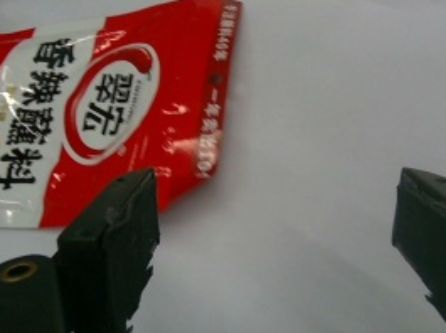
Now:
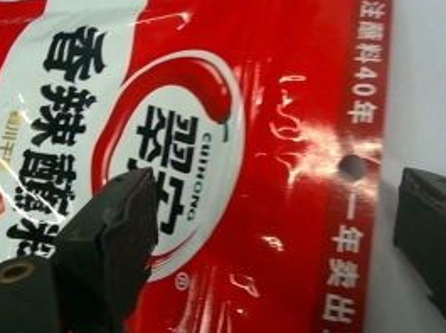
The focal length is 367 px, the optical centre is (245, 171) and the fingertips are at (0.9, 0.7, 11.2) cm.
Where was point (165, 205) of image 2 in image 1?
[112, 121]
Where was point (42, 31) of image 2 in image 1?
[31, 44]
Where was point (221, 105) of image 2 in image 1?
[147, 65]
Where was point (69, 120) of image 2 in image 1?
[49, 89]
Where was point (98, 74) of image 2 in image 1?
[70, 63]
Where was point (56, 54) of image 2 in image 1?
[42, 53]
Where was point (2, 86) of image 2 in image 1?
[1, 75]
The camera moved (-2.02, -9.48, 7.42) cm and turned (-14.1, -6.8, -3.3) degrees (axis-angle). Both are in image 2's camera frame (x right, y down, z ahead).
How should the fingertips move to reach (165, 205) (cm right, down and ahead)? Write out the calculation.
Match in image 1: (112, 121)
Lens distortion: small
Corrected for the turn = (112, 121) rotated by (14.1, 6.8, 3.3) degrees = (158, 21)
Disparity in y = 21 - 205 = -184 px
Pixels from centre = 21 - 171 = -150 px
Depth = (focal length * move down - pixels from centre * move ahead) / disparity = (367 * (-9.48) - (-150) * 7.42) / (-184) = (-3479.16 - (-1113)) / (-184) = -2366.16 / (-184) = 12.9 cm
Right of the camera = (x - centre x) * depth / focal length = (165 - 245) * 12.9 / 367 = -2.8 cm
Down from the camera = (y - centre y) * depth / focal length = (205 - 171) * 12.9 / 367 = 1.2 cm
Offset = (right, down, depth) - fingertips = (-2.8, 1.2, 12.9) - (0.9, 0.7, 11.2) = (-3.7, 0.5, 1.7) cm
Is that point where the fingertips would close? maybe
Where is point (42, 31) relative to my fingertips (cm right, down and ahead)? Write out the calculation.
Match in image 1: (31, 44)
Lens distortion: small
Corrected for the turn = (31, 44) rotated by (14.1, 6.8, 3.3) degrees = (74, -69)
Disparity in y = -69 - 31 = -100 px
Pixels from centre = -69 - 171 = -240 px
Depth = (focal length * move down - pixels from centre * move ahead) / disparity = (367 * (-9.48) - (-240) * 7.42) / (-100) = (-3479.16 - (-1780.8)) / (-100) = -1698.36 / (-100) = 17.0 cm
Right of the camera ~ -9.5 cm
Down from the camera ~ -6.6 cm
Offset = (right, down, depth) - fingertips = (-9.5, -6.6, 17.0) - (0.9, 0.7, 11.2) = (-10.4, -7.3, 5.8) cm
Is that point where the fingertips would close? no
